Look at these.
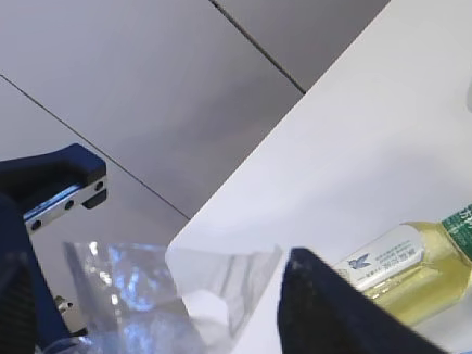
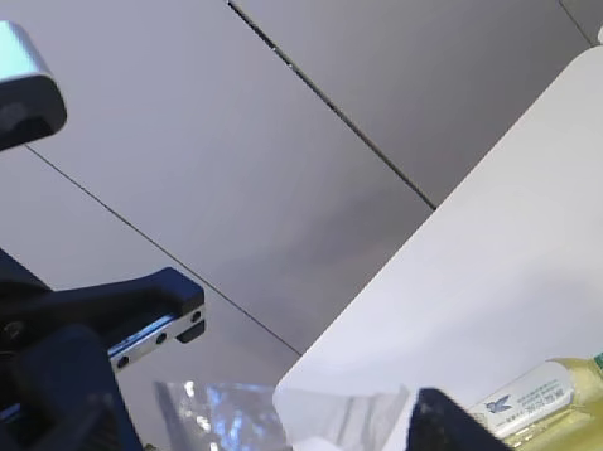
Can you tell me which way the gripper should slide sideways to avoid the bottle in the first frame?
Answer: Left
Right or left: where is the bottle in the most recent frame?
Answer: Right
